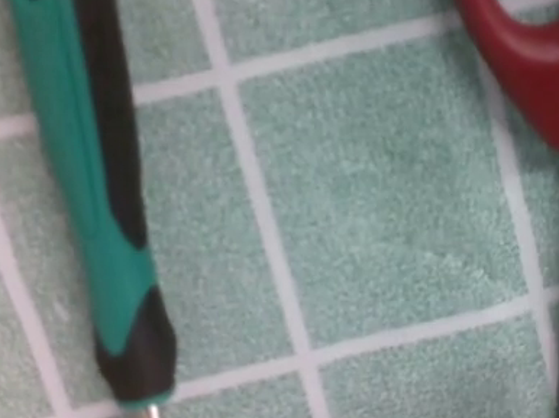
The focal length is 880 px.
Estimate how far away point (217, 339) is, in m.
0.16
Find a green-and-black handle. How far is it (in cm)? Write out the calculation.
Pixel: (86, 128)
Opposite edges: (38, 126), (134, 110)
Apparent size = √((134 − 38)² + (126 − 110)²) = 97 px
True size ≈ 1.5 cm
Distance from the camera = focal length × true size ÷ apparent size = 880 × 1.5 ÷ 97 = 13.6 cm
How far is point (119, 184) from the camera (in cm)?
14.2
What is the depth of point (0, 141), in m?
0.15
